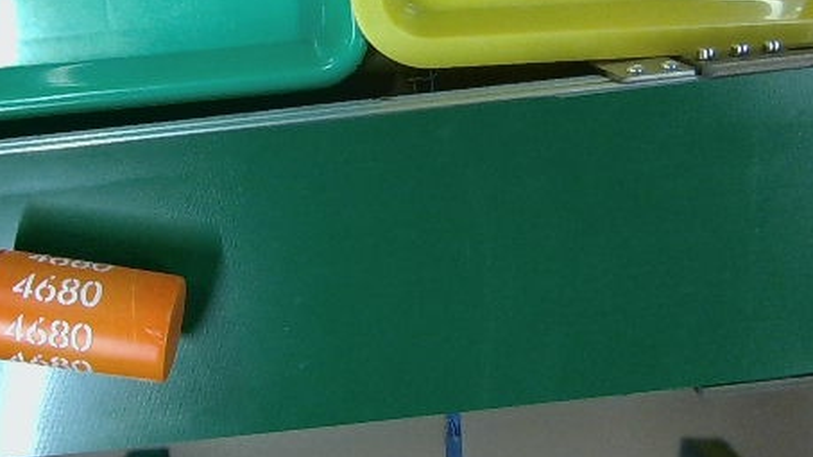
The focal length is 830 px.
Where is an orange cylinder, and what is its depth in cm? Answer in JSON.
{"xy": [58, 312], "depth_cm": 34.8}
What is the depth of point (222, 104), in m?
0.407
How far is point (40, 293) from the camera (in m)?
0.349
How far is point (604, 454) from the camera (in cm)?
48.7
